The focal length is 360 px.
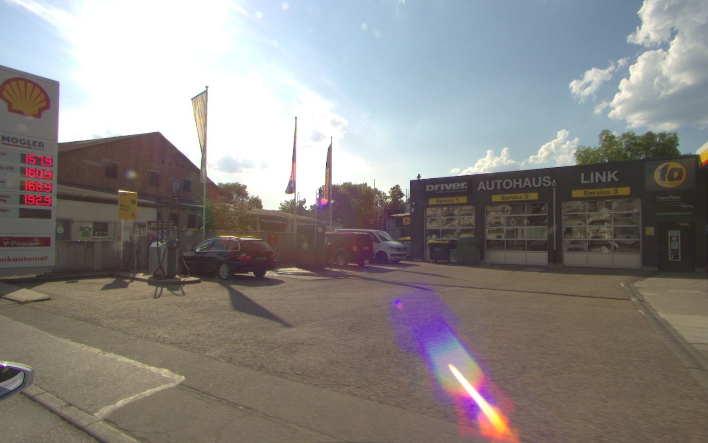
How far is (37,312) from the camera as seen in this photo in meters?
6.27

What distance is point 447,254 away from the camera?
69.3 feet

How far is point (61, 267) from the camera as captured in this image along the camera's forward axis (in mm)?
12518

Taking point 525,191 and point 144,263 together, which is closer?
point 144,263

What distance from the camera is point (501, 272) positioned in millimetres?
16029

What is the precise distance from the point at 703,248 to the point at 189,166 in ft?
127

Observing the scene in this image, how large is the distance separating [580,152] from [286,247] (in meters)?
30.5

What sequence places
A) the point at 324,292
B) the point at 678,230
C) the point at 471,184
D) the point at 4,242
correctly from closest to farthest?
1. the point at 324,292
2. the point at 4,242
3. the point at 678,230
4. the point at 471,184

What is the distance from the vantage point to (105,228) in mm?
21214

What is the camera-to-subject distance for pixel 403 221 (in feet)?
88.4

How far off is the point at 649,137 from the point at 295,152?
29.6 meters

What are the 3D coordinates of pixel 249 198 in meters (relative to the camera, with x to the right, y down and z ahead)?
(-8.53, -2.37, 29.44)

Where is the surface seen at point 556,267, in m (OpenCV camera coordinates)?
(10.65, 1.99, 19.07)

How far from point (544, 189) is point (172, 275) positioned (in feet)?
60.2

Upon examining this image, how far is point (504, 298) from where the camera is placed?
928 cm

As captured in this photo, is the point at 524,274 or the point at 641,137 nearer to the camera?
the point at 524,274

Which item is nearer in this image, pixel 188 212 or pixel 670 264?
pixel 670 264

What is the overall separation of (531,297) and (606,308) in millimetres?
1669

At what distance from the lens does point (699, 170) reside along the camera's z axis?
16240 mm

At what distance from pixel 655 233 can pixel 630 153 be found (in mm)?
18314

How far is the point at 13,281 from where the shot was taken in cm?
1068

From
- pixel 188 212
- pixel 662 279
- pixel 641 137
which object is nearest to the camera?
pixel 662 279

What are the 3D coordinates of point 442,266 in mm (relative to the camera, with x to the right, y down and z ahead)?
(4718, 1983, 19439)
